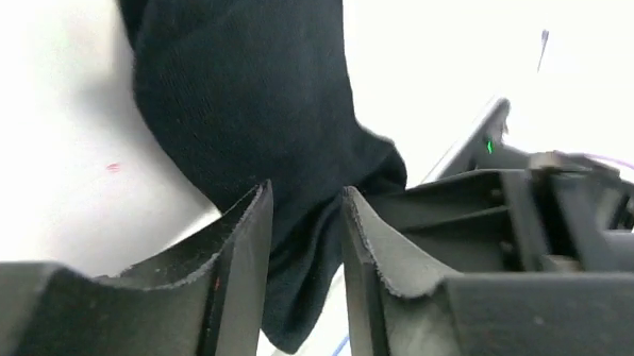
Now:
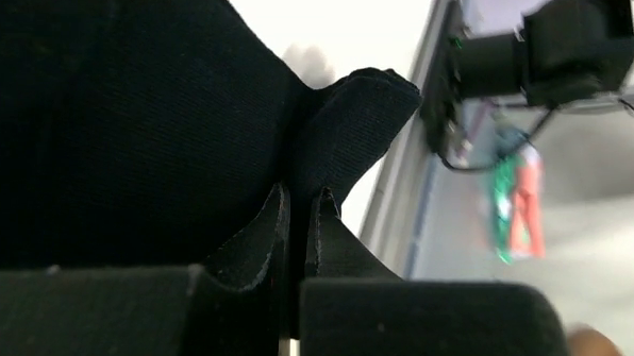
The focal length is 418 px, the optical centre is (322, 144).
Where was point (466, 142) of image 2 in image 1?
hidden
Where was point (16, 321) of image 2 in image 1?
on the gripper
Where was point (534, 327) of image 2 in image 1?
on the gripper
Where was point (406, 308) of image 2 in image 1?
on the gripper
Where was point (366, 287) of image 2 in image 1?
on the gripper
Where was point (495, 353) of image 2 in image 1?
on the gripper
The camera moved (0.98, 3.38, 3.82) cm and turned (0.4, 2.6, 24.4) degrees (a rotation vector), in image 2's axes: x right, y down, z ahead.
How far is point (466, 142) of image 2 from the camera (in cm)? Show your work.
Match in image 1: hidden, so can't triangulate
Estimated depth ~ 48.4 cm
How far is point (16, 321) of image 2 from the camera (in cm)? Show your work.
Match in image 1: it moves with the camera, so can't triangulate
Estimated depth ~ 3.1 cm
